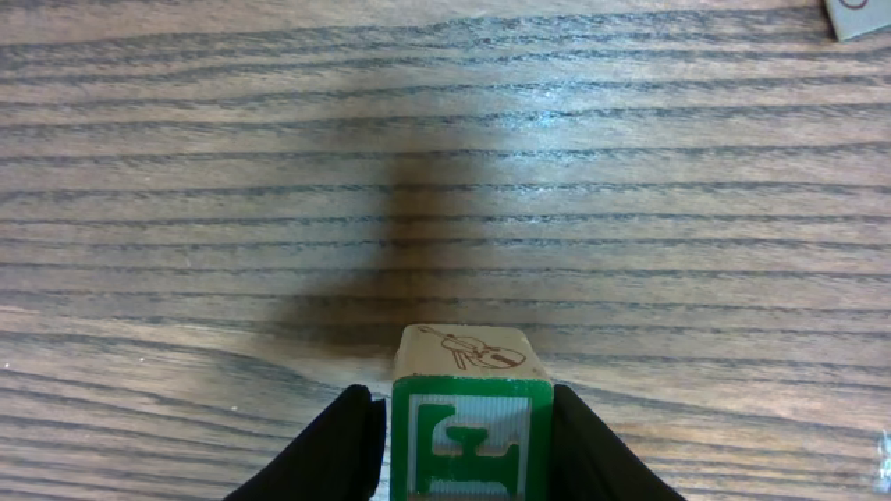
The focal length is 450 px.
Image vertical correction to aim the jaws at the cube	up
measured depth of the cube	8 cm
